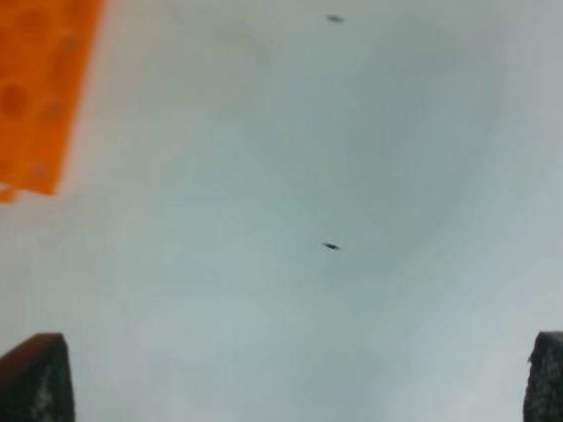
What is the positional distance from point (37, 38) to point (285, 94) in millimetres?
127

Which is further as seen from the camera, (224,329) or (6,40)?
(224,329)

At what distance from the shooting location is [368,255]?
338 millimetres

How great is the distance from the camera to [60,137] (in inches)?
13.35

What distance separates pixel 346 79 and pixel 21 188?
190 millimetres

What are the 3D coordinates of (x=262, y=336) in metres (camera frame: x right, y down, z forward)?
(-0.011, 0.072, 0.345)

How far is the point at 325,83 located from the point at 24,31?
0.497ft

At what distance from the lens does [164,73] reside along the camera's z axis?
13.28 inches

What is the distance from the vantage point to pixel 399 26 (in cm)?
32.8

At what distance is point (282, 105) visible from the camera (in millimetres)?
335

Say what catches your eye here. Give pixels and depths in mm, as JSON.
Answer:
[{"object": "rack", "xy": [18, 81], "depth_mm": 289}]

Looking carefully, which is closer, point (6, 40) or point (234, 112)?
point (6, 40)

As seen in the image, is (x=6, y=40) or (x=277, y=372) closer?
(x=6, y=40)

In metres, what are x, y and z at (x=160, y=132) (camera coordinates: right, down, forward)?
(-0.067, -0.044, 0.340)

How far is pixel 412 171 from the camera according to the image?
333 mm

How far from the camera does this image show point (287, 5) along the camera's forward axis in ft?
1.08

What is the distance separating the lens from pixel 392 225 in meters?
0.34

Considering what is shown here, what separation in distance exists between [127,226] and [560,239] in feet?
0.78
